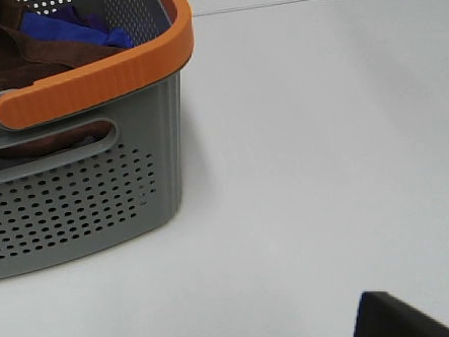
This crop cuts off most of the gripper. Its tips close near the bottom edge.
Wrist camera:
Query: How far ahead of the fingertips, along the gripper's axis, is the grey perforated laundry basket located at (x=45, y=214)? Round it. Write numbers in words.
Result: ten inches
Query: how far left-right is the grey perforated laundry basket located at (x=45, y=214) relative to the hand
Round it. Write numbers in words.
Result: left: three inches
